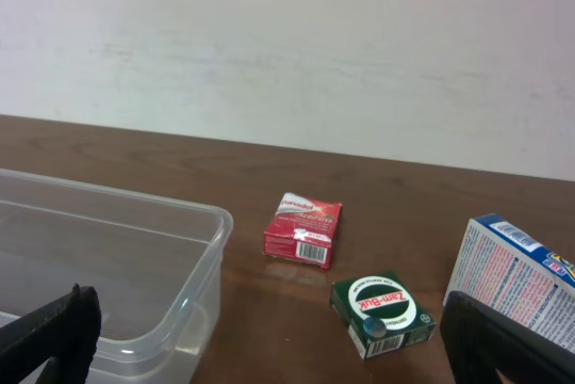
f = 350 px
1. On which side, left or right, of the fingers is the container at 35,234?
Left, no doubt.
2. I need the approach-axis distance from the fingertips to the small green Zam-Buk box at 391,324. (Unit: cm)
It's 13.0 cm.
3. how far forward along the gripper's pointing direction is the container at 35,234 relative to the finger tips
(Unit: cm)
Approximately 20.6 cm.
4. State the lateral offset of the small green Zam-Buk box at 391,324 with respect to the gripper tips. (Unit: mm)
Just about 94 mm to the right.
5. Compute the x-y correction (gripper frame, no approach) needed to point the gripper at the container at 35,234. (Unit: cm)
It's 22.5 cm to the left and 10.2 cm down in the gripper's frame.
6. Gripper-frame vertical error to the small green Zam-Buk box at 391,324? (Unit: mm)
It's 136 mm down.
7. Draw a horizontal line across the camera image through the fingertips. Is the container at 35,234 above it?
Yes.
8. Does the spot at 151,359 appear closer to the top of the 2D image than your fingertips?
No.
